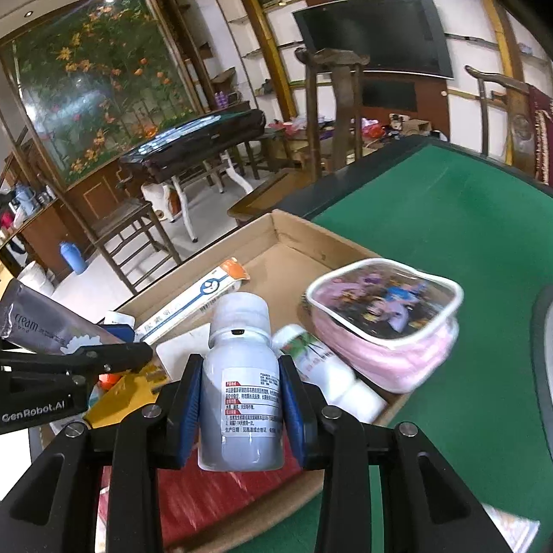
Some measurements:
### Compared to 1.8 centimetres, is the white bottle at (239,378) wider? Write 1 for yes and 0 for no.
1

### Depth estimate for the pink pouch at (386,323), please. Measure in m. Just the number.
0.113

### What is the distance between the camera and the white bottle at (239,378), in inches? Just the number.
3.7

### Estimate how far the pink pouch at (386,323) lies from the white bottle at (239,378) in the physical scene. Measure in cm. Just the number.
7.7

